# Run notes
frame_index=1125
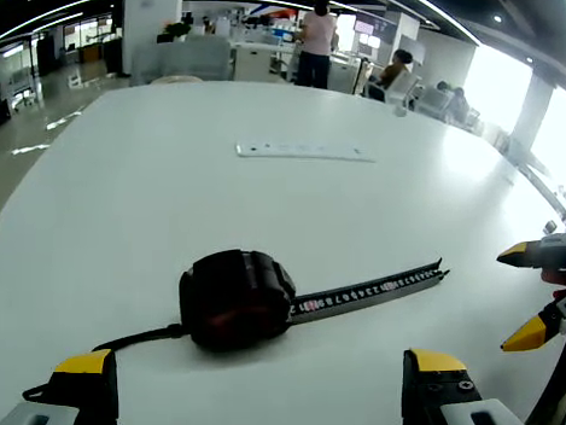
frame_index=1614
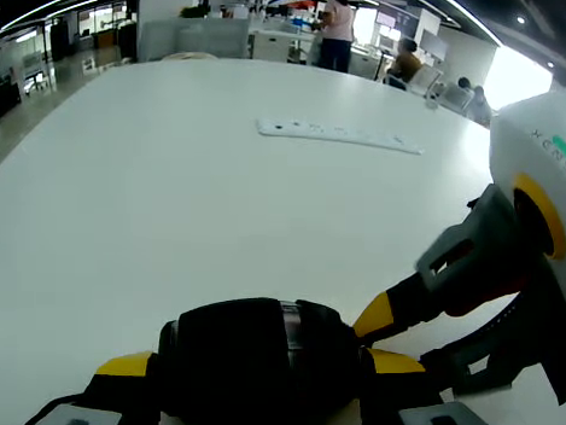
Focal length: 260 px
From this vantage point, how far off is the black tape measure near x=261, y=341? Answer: 2.8in
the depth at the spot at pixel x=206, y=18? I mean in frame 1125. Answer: 177.9in
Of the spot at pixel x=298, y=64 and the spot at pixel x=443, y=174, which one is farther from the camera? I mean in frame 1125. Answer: the spot at pixel x=298, y=64
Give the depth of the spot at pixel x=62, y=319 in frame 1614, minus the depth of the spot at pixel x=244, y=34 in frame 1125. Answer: -163.9in
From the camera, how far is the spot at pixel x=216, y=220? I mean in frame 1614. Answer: 8.6in
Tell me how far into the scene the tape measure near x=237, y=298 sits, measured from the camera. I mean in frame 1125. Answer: 6.0in
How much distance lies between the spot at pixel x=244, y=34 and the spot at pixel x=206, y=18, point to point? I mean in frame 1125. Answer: 51.7in
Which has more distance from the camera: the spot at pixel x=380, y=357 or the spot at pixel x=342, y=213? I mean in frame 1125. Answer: the spot at pixel x=342, y=213
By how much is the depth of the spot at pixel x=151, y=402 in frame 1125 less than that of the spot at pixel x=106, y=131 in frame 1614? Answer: 6.5in
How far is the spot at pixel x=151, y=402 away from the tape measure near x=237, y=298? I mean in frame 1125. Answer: 4.9in
